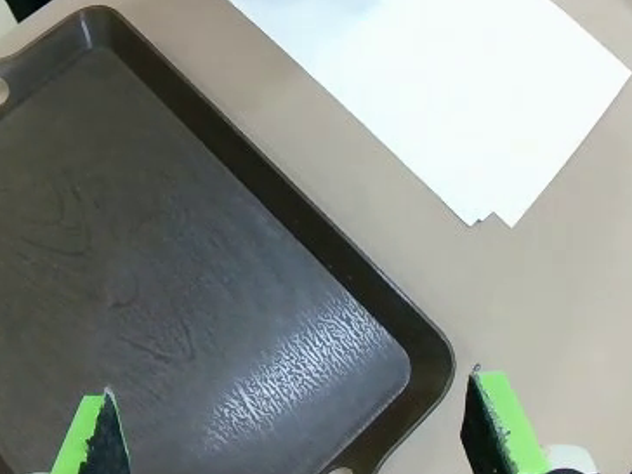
- i need the depth for the spot at (167, 440)
(A) 181 millimeters
(B) 383 millimeters
- B
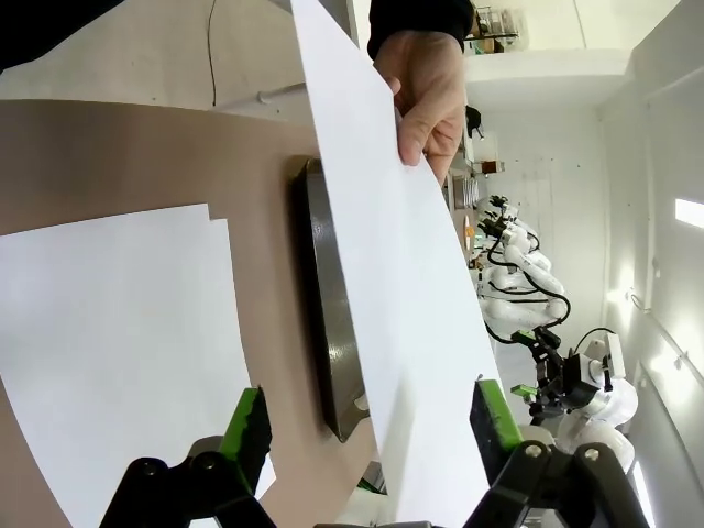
- i need the depth for the spot at (55, 143)
(A) 191 millimeters
(B) 387 millimeters
- A
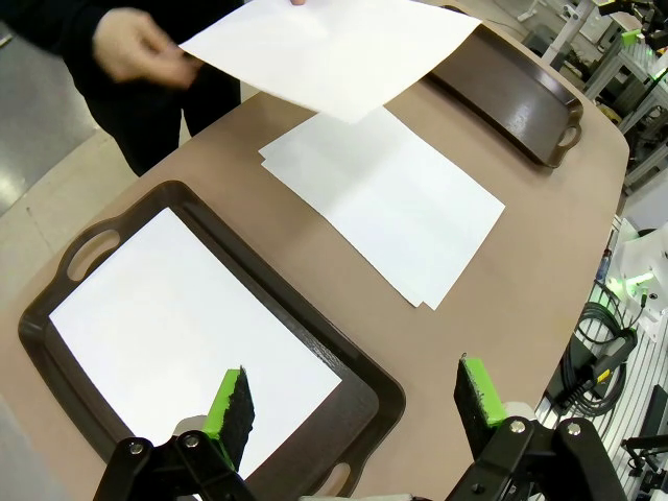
- i need the depth for the spot at (513, 477)
(A) 41 millimeters
(B) 74 millimeters
- B
